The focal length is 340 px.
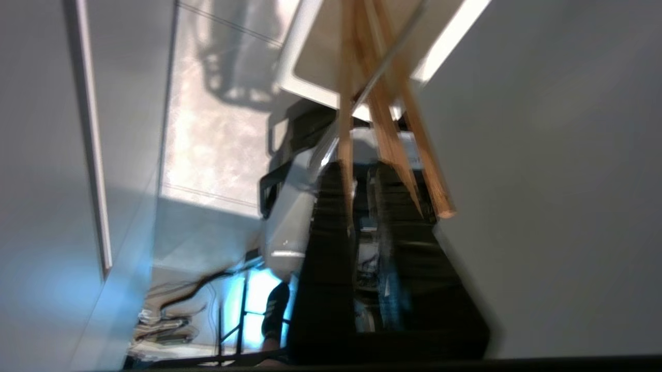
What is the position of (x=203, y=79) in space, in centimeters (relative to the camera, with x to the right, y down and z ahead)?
(-30.7, -26.6, 82.7)

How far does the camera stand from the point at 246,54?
2.565ft

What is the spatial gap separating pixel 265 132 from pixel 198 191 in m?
0.362

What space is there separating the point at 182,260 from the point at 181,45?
99.5 centimetres

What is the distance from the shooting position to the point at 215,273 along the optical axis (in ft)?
5.104

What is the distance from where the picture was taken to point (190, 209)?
1.198 meters

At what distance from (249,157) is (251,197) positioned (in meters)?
0.188

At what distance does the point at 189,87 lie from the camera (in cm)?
84.0

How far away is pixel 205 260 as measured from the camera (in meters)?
1.467

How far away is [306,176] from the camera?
724 mm

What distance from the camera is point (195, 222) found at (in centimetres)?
125.7

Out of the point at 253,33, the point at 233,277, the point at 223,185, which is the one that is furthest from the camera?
the point at 233,277

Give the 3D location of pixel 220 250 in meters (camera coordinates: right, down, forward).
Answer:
(-0.450, 0.263, 1.402)

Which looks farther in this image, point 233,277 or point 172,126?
point 233,277

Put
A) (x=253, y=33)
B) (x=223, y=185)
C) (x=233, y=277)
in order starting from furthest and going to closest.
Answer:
(x=233, y=277) > (x=223, y=185) > (x=253, y=33)

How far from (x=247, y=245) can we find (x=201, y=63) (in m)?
0.784

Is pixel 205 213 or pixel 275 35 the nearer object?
pixel 275 35

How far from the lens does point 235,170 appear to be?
3.453 feet

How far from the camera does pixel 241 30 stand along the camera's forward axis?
2.428 ft

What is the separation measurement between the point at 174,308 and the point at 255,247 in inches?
32.58

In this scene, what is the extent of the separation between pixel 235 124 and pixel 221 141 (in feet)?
0.265

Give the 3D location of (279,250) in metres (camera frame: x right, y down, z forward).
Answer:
(-0.138, 0.176, 0.943)

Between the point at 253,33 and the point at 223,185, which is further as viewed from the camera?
the point at 223,185
